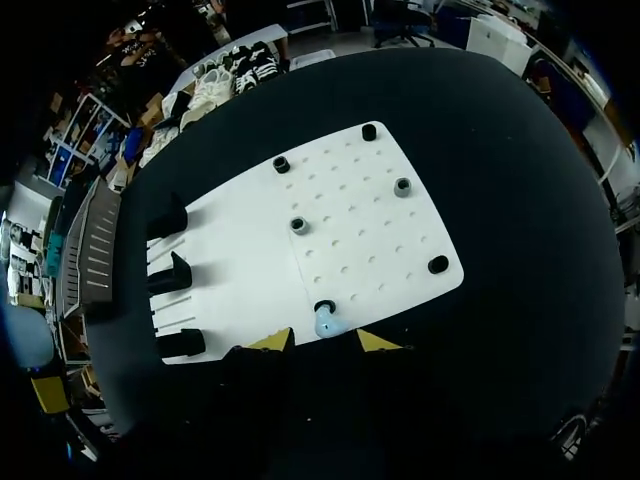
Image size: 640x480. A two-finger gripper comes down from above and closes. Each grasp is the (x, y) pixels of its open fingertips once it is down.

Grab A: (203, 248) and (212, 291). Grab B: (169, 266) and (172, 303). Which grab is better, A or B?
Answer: B

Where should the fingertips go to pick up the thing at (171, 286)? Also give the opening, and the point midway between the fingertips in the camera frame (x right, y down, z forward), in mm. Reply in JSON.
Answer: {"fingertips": [[159, 297], [201, 252]], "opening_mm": 80, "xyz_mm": [-141, 24, 166]}

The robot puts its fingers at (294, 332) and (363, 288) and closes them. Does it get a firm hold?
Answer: Yes

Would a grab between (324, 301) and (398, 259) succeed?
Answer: No

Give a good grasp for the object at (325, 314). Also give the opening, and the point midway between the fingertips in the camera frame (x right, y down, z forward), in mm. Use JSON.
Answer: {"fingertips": [[308, 332], [352, 299]], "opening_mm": 36, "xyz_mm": [4, 42, 131]}

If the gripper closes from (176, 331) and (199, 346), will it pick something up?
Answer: No

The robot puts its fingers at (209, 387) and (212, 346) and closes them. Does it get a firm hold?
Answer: No

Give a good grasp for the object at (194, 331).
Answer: [[182, 320], [193, 365]]

